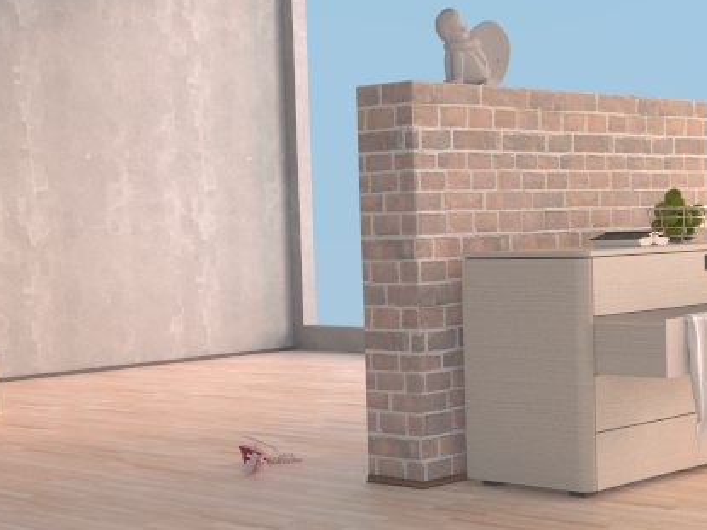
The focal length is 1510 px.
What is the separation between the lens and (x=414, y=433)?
3.93 m

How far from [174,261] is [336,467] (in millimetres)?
3791

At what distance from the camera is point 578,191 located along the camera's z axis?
4.39 metres

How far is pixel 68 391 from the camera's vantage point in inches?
264

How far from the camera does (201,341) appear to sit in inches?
318

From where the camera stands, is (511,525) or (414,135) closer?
(511,525)

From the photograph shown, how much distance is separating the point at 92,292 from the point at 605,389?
4.33 meters

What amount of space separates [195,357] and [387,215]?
4226mm

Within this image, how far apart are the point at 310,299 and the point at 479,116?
4514 mm

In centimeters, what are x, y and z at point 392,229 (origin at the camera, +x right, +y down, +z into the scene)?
(10, -9, 396)

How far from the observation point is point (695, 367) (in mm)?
3581

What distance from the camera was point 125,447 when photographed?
488 cm

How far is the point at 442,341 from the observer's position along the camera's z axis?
3970mm

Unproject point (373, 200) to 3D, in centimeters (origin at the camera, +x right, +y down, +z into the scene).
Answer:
(5, -17, 400)

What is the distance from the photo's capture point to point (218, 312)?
8.16 metres

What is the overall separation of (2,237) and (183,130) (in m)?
1.23

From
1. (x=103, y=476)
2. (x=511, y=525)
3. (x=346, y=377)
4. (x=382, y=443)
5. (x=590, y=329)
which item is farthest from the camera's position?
(x=346, y=377)

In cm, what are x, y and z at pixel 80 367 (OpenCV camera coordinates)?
(-135, 51, 754)

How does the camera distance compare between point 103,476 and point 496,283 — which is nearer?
point 496,283

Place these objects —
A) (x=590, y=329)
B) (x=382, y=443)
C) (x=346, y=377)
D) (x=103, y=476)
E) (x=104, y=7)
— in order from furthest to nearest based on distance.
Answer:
1. (x=104, y=7)
2. (x=346, y=377)
3. (x=103, y=476)
4. (x=382, y=443)
5. (x=590, y=329)

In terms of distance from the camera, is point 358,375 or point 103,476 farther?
point 358,375

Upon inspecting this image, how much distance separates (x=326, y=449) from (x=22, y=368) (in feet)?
9.91

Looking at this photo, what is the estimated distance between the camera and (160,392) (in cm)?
650
